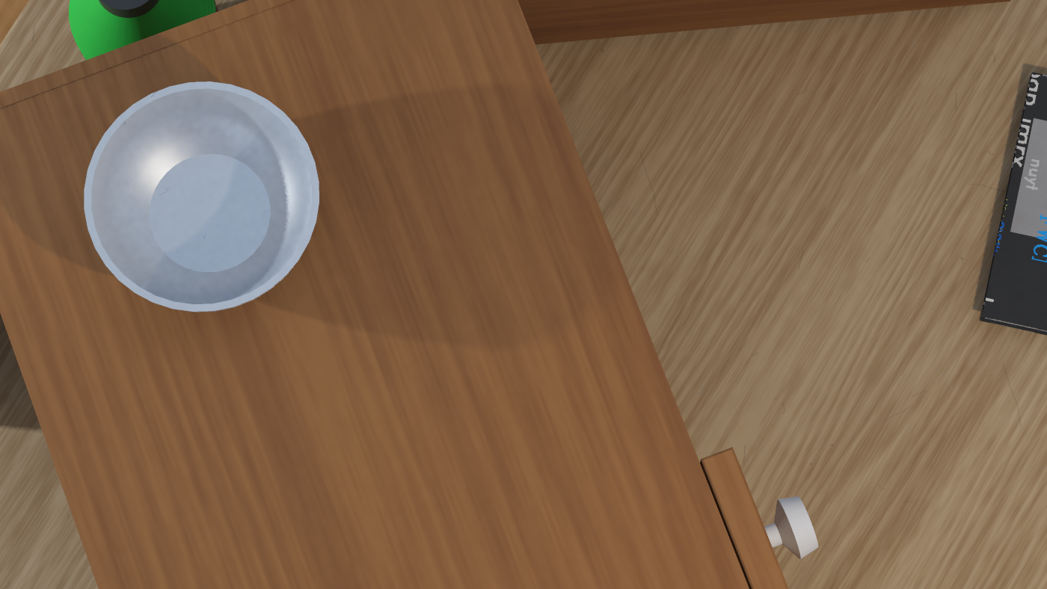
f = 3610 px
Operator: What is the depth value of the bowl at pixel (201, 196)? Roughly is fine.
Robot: ~1.5 metres.
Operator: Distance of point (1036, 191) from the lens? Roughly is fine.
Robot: ~1.7 metres.
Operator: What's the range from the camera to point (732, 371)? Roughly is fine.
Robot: ~1.7 metres.
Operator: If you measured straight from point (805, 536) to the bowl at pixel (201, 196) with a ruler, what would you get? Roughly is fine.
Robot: ~0.3 metres.
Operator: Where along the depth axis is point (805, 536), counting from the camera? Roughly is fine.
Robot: ~1.6 metres.
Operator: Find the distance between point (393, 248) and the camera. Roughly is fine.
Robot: ~1.5 metres.
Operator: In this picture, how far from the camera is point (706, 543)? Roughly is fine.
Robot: ~1.5 metres.
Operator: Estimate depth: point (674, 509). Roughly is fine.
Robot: ~1.5 metres.
